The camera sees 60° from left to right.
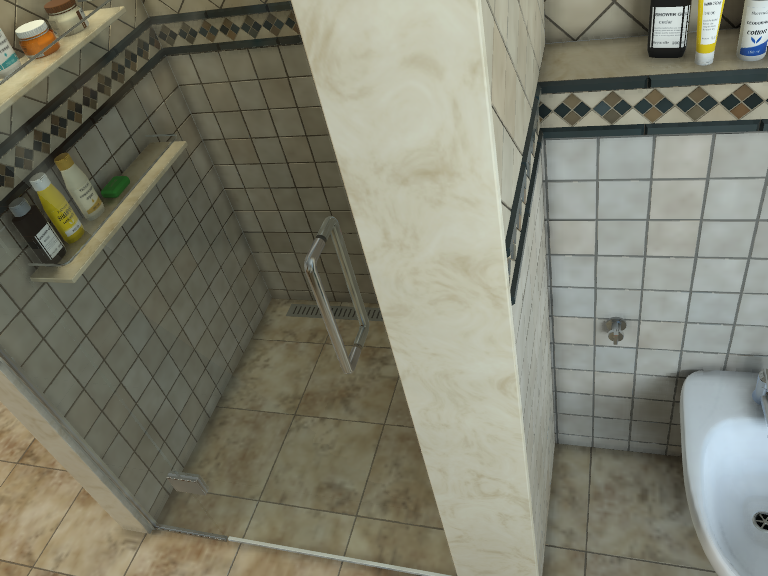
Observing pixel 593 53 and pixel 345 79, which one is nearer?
pixel 345 79

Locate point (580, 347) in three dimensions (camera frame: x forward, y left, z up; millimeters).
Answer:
(1717, -506, -153)

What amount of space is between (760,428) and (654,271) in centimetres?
45.1

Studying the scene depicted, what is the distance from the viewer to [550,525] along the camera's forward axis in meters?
1.86

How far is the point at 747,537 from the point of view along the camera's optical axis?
148.9 cm

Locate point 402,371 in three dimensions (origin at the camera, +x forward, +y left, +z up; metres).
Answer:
(1.158, -0.032, -0.145)

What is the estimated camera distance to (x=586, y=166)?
1.34m

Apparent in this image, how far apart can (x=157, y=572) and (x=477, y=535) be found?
1049 mm

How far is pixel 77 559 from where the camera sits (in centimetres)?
208.3

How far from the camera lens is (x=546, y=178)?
1389mm

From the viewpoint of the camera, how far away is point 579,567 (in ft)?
5.78

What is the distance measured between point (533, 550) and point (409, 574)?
472mm

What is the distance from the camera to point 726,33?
123.8cm

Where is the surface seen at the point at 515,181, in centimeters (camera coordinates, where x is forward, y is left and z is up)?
(101.5, -20.0, 16.2)

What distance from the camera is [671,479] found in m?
1.89

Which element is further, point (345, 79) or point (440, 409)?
point (440, 409)

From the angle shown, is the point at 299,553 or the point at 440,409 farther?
the point at 299,553

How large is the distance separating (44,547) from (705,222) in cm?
214.2

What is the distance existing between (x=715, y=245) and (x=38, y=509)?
7.263 feet

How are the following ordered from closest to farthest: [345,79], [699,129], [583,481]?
[345,79]
[699,129]
[583,481]

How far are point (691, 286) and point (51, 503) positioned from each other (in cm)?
210.3

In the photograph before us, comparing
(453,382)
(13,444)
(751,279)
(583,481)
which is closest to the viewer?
(453,382)

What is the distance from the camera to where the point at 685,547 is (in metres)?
1.75
